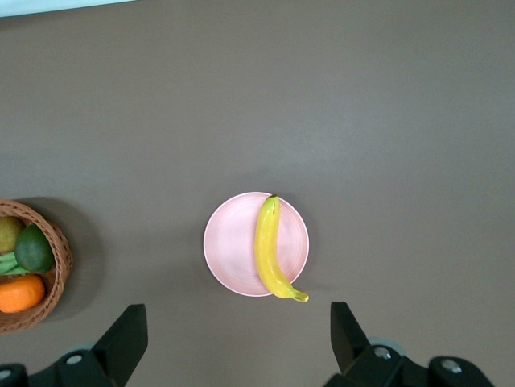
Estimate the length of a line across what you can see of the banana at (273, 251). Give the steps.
Actual span ≈ 16.6 cm
Edges: (260, 208), (287, 297)
Apparent span = √((287 − 260)² + (297 − 208)²) = 93 px
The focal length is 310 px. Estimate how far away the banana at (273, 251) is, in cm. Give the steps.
Depth = focal length × actual span / apparent span = 310 × 16.6 / 93 = 55.3 cm
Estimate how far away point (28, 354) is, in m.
0.63
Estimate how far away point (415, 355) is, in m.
0.61
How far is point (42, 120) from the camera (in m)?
0.61
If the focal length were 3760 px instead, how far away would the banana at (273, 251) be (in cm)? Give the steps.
Depth = focal length × actual span / apparent span = 3760 × 16.6 / 93 = 671.1 cm
